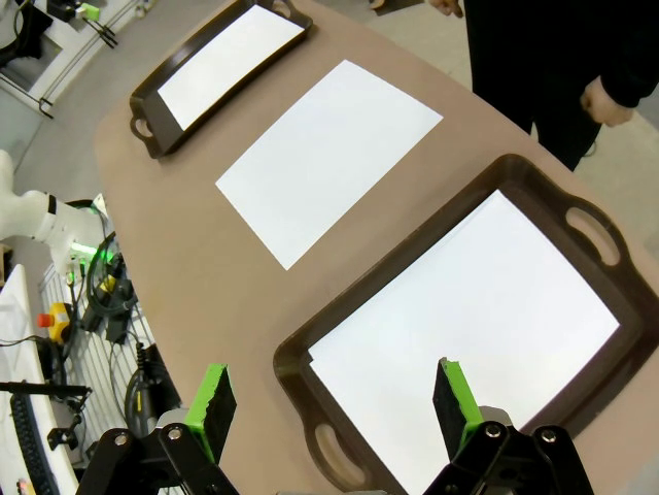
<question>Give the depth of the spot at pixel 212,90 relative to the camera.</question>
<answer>63.9 centimetres</answer>
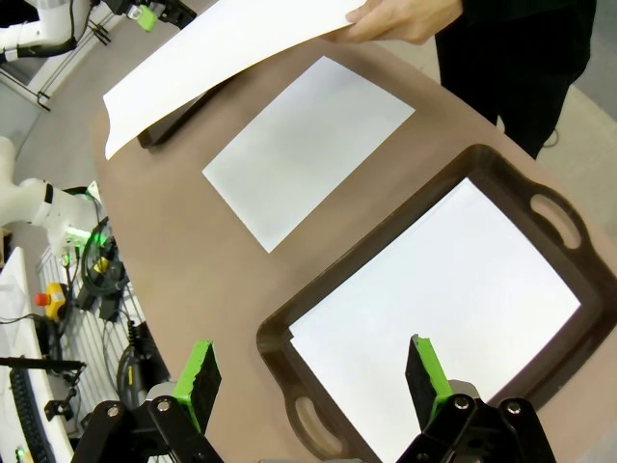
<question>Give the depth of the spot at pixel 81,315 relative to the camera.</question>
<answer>77.5 centimetres</answer>
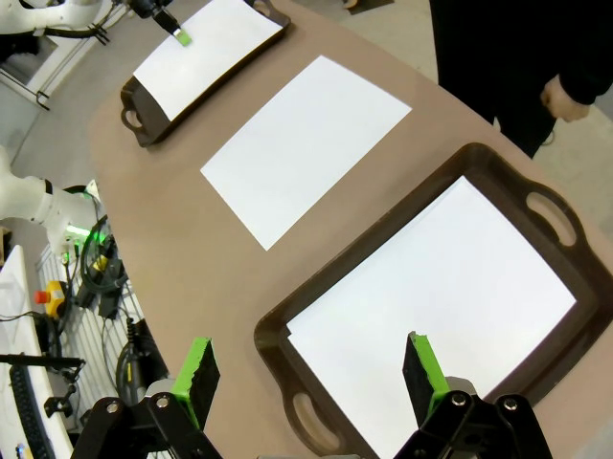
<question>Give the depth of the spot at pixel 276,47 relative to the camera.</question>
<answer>60.3 centimetres</answer>
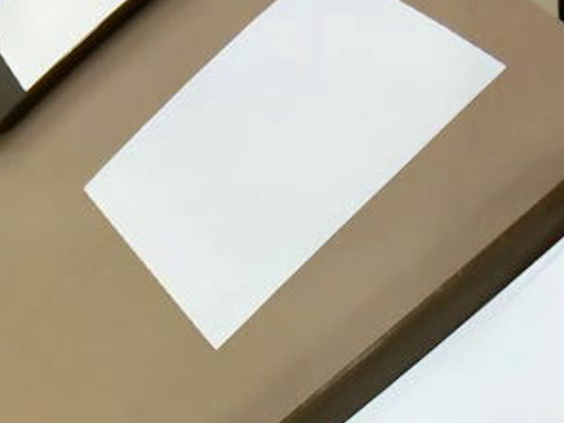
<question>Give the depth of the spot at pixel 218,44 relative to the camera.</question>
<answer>60.2 centimetres</answer>
